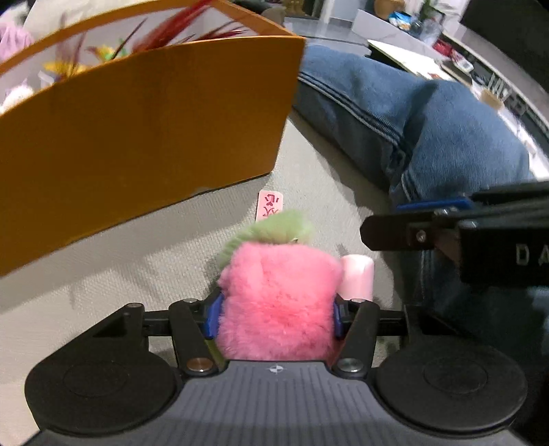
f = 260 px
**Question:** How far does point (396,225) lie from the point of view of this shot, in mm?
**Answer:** approx. 103 mm

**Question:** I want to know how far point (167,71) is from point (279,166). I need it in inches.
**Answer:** approx. 5.7 in

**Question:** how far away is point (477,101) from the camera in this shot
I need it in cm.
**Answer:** approx. 15.8 cm

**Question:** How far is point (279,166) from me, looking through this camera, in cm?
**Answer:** approx. 23.0 cm

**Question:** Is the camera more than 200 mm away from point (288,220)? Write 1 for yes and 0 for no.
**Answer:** 0

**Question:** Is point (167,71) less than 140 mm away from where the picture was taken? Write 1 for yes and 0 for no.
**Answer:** 1

